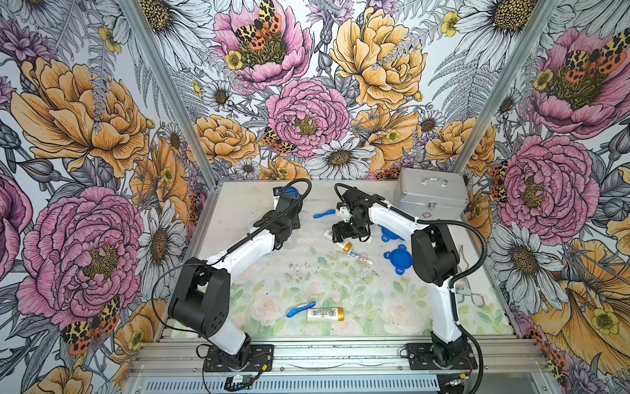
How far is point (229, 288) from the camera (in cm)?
47.2
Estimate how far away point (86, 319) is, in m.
0.60
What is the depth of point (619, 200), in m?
0.57
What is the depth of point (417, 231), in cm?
57.7
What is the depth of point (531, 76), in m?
0.80
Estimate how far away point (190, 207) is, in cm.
108.1
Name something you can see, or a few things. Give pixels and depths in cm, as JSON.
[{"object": "aluminium front rail", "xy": [366, 368], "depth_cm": 74.7}]
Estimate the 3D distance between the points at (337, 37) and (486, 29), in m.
0.47
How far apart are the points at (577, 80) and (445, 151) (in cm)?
51.3
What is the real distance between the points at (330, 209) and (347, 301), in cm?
40.5
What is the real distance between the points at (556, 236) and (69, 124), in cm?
127.8
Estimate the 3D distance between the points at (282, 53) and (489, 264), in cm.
111.4
